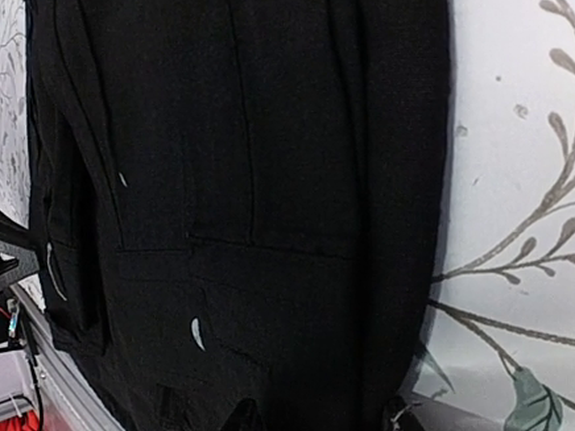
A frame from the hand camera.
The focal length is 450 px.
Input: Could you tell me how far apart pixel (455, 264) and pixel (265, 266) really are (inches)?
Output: 1.6 inches
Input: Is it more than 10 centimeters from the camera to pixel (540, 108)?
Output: Nope
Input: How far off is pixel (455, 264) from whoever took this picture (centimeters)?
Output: 7.8 centimeters
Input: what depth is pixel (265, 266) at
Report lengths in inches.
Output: 3.9 inches
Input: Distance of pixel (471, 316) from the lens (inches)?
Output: 3.1 inches
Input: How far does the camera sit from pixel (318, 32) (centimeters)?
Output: 7.9 centimeters
